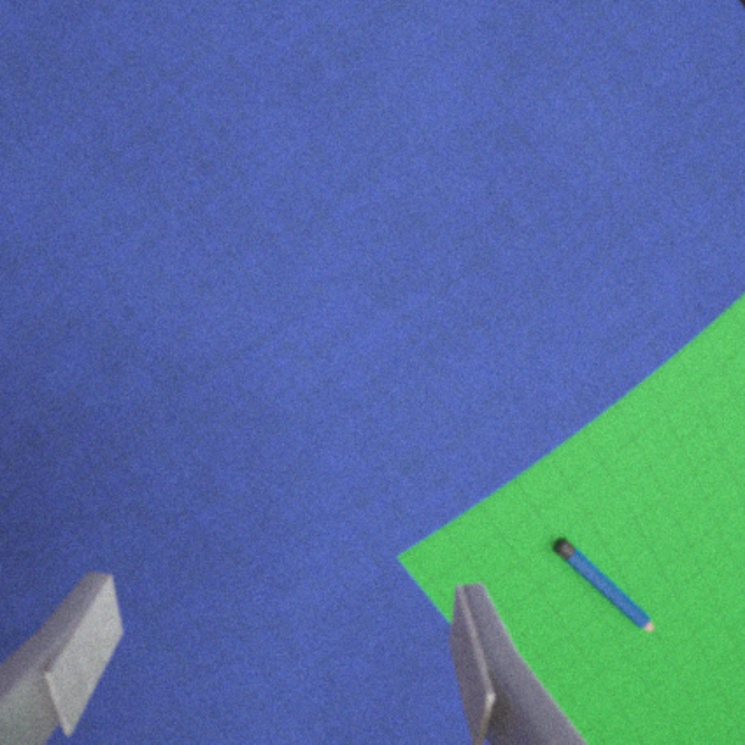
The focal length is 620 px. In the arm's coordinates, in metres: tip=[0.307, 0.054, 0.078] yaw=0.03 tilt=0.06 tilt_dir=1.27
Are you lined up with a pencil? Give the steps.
Pencil: at (602, 582)
Spot straight below the gripper: (303, 448)
Error right in the image: about 0.136 m
Error up in the image: about -0.068 m
Image right, in the arm's axes = (cos(yaw), sin(yaw)) = (cos(0.03), sin(0.03)) = (1.000, 0.030)
Image up, in the arm's axes = (-sin(yaw), cos(yaw)) = (-0.030, 1.000)
Move = error right * image right + error up * image up = 0.136 * (1.000, 0.030) + (-0.068) * (-0.030, 1.000) = (0.138, -0.064) m
Target = tip + move = (0.307, 0.054) + (0.138, -0.064) = (0.445, -0.010) m
Length of the move = sqrt(0.138^2 + (-0.064)^2) = 0.152 m
Lined up (within 0.02 m)? 0.152 >= 0.02, so no
